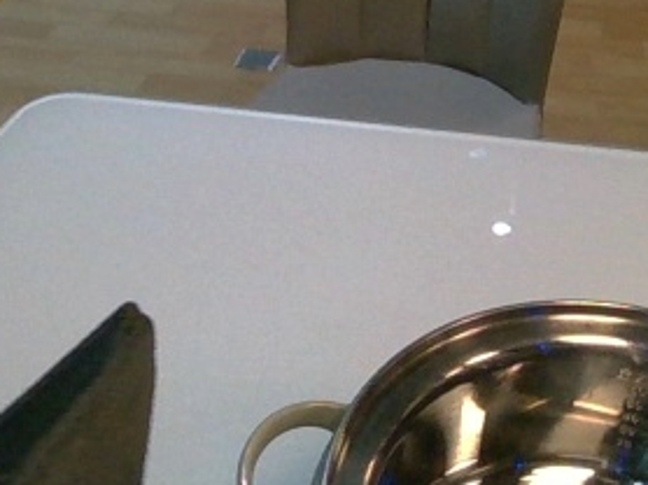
Guess how far the spot at pixel (145, 269) is from the lens. In mm, please. A rough figure will do. Just the number. Answer: 691
distance camera the spot at pixel (486, 29)
In mm, please. A rough figure will do. Just the number. Answer: 1397
What's the z-distance of the spot at pixel (392, 292) from the camera? In mm, please. A rough figure will do. Just the number. Answer: 668
What's the depth to the spot at pixel (639, 418)? In mm, please. A rough figure will do. Just the number. Answer: 415
Could you check if the spot at pixel (243, 259) is closer to the camera than 940 mm? Answer: yes
What depth would a depth sensor at the camera report for the spot at pixel (413, 355)? In mm, please. A rough figure will do. Just the number. Answer: 404
What's the spatial distance between the spot at pixel (145, 269) and the spot at pixel (243, 259)? In mm, please. A rough figure will do. Just the number. Answer: 72
distance from the spot at pixel (392, 292) to the spot at pixel (520, 444)? In mm, please. A rough figure will do. Just the number. Answer: 254
